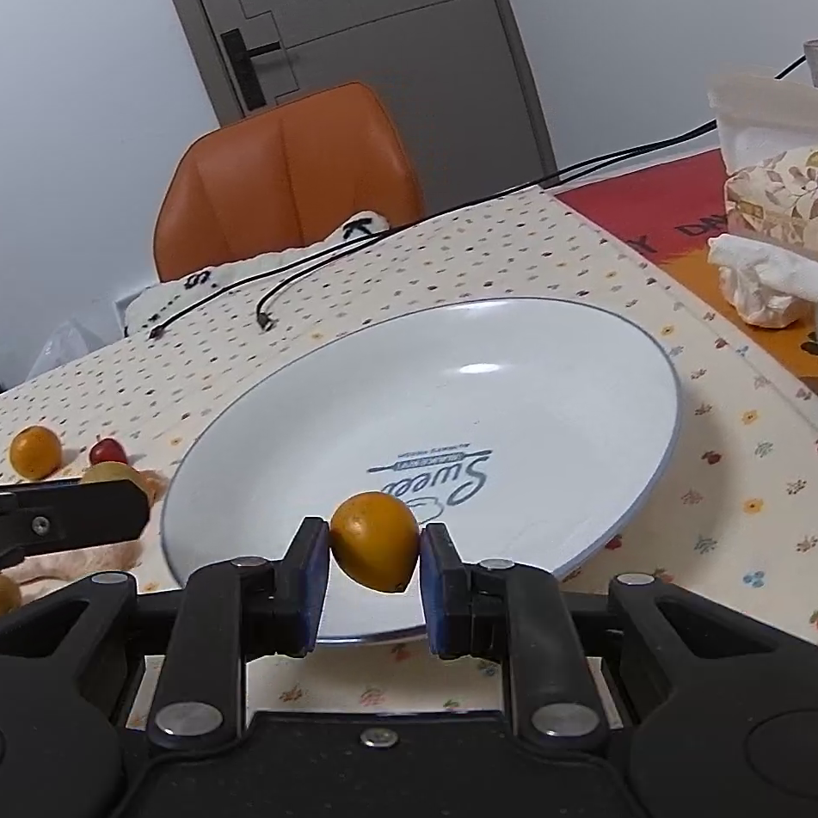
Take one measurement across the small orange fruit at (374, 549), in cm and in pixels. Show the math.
True size ≈ 2.3 cm
Endpoints: (374, 492), (374, 589)
Size in the image = 589 - 492 = 97 px
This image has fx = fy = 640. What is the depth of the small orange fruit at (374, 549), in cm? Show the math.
Depth = focal length × true size / size in the image = 640 × 2.3 / 97 = 15.2 cm
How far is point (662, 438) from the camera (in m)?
0.19
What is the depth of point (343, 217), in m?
0.98
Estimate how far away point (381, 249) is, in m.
0.60
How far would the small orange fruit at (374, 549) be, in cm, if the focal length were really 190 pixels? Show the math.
Depth = focal length × true size / size in the image = 190 × 2.3 / 97 = 4.5 cm
